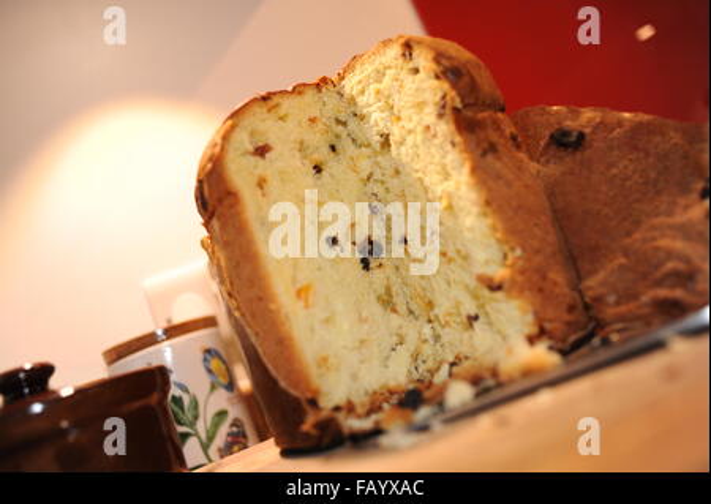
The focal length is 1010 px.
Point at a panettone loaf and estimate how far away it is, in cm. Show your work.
Pixel: (367, 289)
Opposite edges: (376, 425), (389, 40)
Size in pixels = √((389 - 376)² + (425 - 40)²) = 385 px
Physical size ≈ 14.7 cm
Depth = focal length · physical size / size in pixels = 1010 · 14.7 / 385 = 38.6 cm
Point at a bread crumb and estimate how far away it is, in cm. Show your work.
Pixel: (526, 361)
Opposite edges: (498, 368), (560, 354)
Size in pixels = √((560 - 498)² + (368 - 354)²) = 64 px
Physical size ≈ 2.2 cm
Depth = focal length · physical size / size in pixels = 1010 · 2.2 / 64 = 34.7 cm
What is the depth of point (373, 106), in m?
0.413
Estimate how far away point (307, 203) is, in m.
0.403
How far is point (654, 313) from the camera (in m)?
0.339
